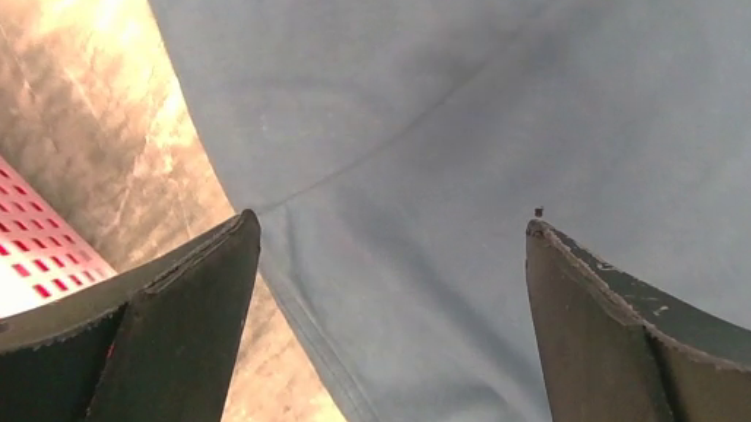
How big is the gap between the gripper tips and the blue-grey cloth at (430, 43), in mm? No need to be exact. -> 135 millimeters.
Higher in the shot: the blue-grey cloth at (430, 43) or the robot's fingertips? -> The blue-grey cloth at (430, 43).
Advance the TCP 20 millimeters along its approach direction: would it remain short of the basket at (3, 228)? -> Yep.
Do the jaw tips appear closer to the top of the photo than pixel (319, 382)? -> Yep.
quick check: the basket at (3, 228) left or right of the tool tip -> Left.
